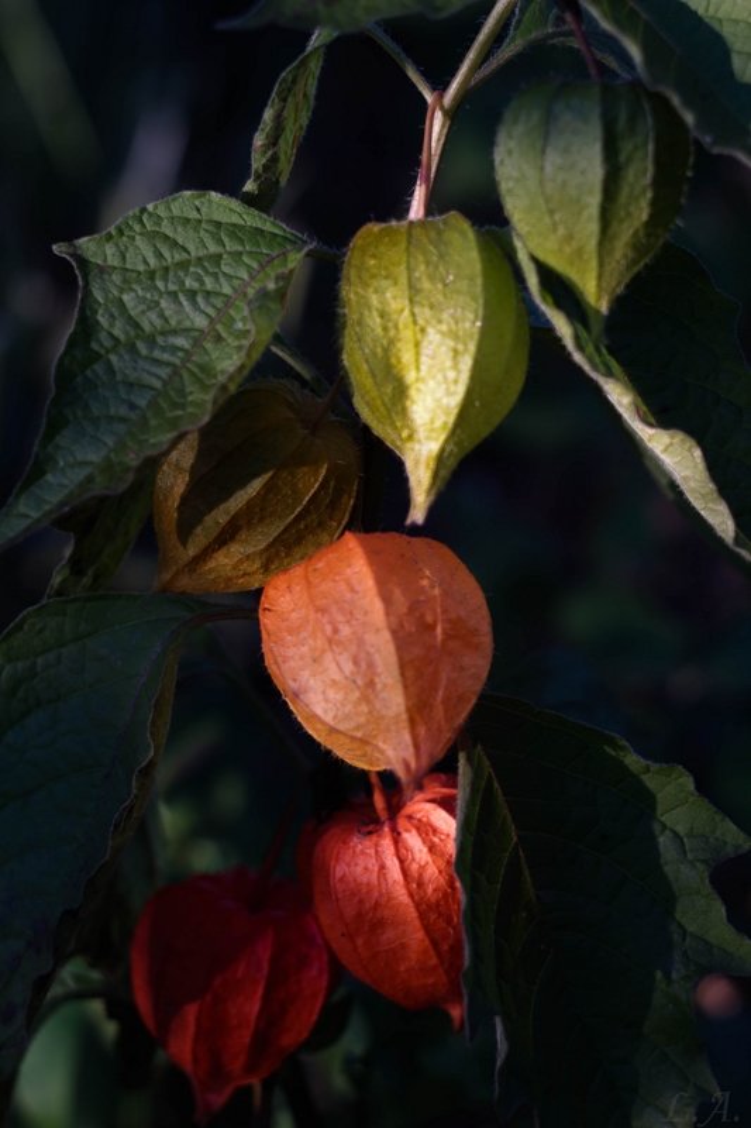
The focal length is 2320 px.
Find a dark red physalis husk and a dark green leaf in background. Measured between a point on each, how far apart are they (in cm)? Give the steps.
Dark red physalis husk: pixel (396, 896), depth ≈ 44.0 cm
Dark green leaf in background: pixel (285, 124), depth ≈ 44.3 cm
Gap in the image plane ≈ 14.9 cm
Depth gap = 44.3 - 44.0 = 0.3 cm
Total distance = sqrt(gap in the image plane^2 + depth gap^2) = sqrt(14.9^2 + 0.3^2) = 14.9 cm
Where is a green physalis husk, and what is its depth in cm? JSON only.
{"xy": [431, 341], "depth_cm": 39.4}
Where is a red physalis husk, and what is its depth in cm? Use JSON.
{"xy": [378, 649], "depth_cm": 40.2}
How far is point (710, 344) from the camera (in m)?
0.437
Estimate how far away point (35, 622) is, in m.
0.435
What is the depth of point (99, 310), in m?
0.403
